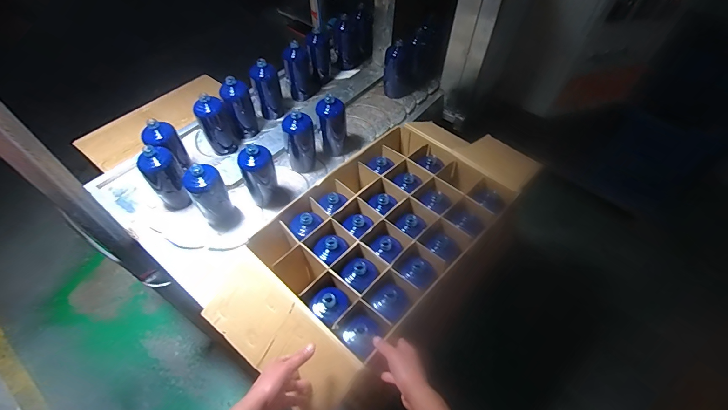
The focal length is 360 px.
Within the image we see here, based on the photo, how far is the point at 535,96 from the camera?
132.9 cm

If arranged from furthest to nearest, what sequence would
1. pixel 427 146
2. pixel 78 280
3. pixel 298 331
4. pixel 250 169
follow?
pixel 78 280
pixel 427 146
pixel 250 169
pixel 298 331

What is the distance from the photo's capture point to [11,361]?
1.282 meters

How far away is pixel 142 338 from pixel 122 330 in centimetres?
9.6

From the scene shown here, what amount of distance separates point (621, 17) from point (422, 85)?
62.7 cm

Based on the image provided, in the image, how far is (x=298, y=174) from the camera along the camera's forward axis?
3.459 feet

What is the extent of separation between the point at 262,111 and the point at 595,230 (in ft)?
5.346

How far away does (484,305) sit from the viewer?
207.3 cm

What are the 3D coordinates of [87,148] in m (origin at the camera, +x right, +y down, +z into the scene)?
(-0.940, -0.192, 1.216)

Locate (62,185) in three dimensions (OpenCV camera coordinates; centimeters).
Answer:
(-57.4, -3.8, 68.0)

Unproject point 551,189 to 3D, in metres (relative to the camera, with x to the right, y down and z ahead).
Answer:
(1.001, -0.083, 1.905)

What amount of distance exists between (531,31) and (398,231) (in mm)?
896

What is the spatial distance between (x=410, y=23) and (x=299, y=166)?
24.58 inches

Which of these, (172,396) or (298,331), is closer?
(298,331)

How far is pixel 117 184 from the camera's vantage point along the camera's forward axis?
980 millimetres

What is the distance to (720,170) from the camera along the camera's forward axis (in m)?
2.059

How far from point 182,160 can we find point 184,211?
166 mm

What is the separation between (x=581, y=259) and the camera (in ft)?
5.884

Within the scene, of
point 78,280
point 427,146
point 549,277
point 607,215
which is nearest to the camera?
point 427,146

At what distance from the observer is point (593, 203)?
5.801 feet

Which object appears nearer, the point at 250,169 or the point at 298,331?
the point at 298,331

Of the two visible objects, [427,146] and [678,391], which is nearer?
[427,146]

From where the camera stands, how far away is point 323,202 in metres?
0.873
